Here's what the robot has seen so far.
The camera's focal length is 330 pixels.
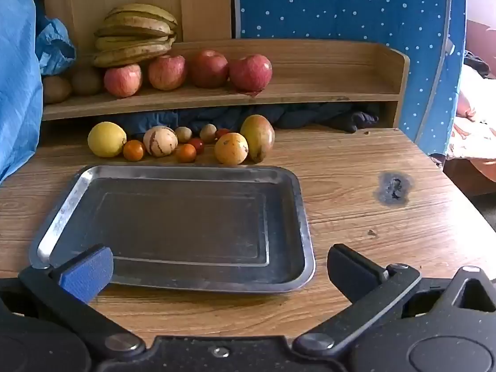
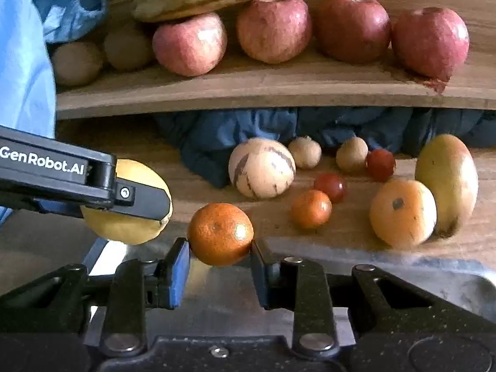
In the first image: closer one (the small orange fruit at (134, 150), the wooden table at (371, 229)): wooden table
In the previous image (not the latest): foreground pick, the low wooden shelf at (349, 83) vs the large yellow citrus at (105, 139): large yellow citrus
